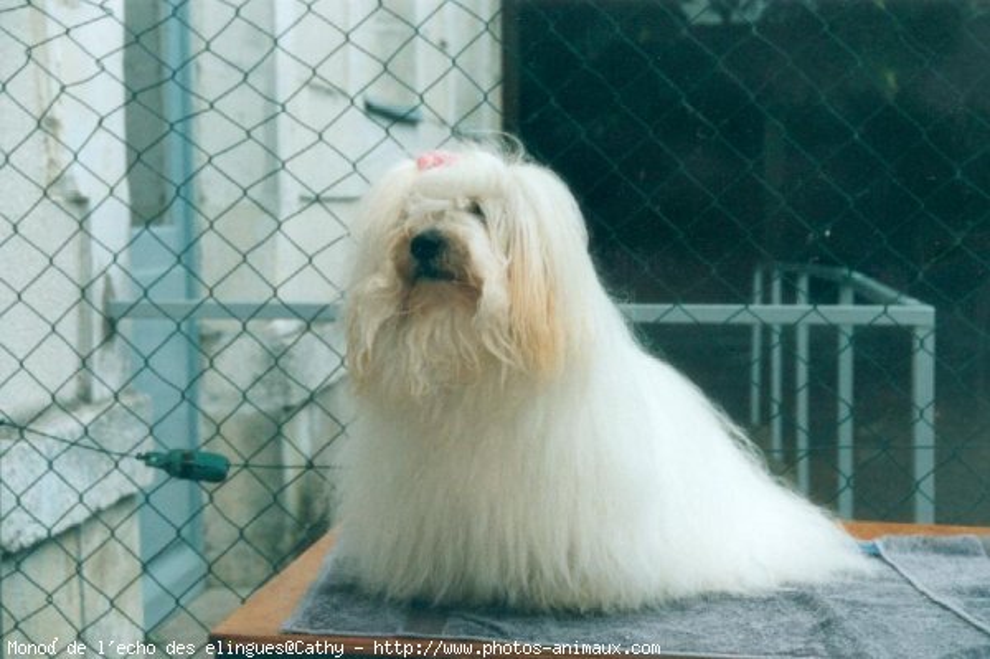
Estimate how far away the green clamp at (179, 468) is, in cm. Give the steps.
Endpoints: (137, 456), (229, 471)
True size ≈ 15.3 cm
Apparent size = sqrt((229 - 137)^2 + (471 - 456)^2) = 93 px
Focal length ≈ 1490 px
Distance = focal length * true size / apparent size = 1490 * 15.3 / 93 = 245.1 cm
